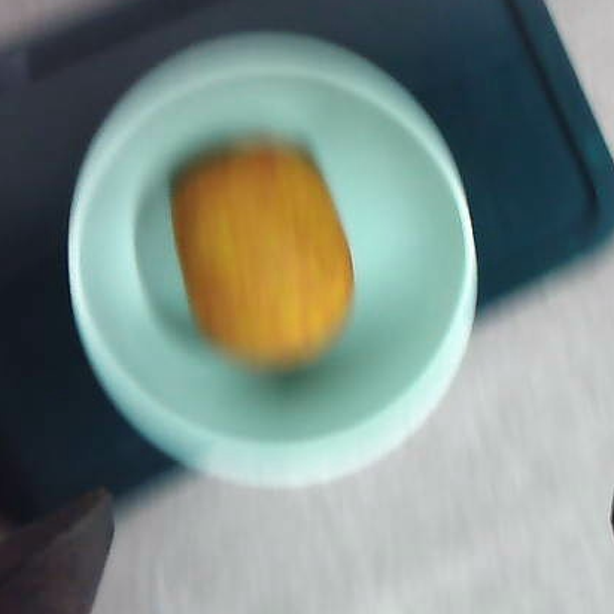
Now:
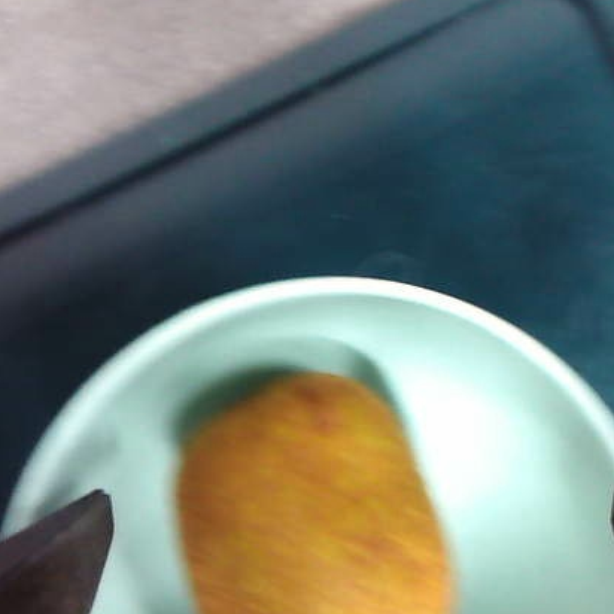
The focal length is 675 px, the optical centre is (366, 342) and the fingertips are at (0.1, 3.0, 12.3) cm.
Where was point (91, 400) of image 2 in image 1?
[110, 149]
